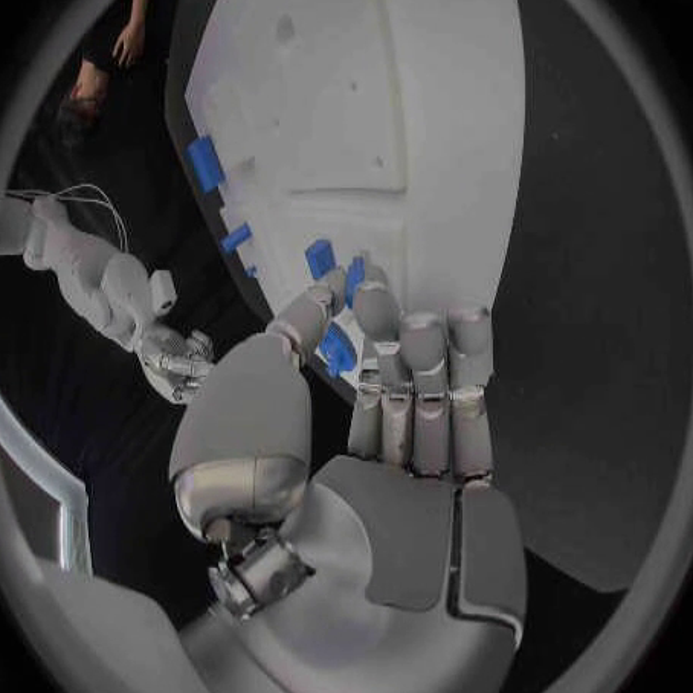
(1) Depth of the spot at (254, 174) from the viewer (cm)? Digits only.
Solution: 17.3
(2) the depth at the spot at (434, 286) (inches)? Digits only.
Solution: 4.7
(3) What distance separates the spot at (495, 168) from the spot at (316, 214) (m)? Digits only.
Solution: 0.116
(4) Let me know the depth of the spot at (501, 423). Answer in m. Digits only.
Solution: 0.144
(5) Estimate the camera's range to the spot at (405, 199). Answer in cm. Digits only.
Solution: 10.0
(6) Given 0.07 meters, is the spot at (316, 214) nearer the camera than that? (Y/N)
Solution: N
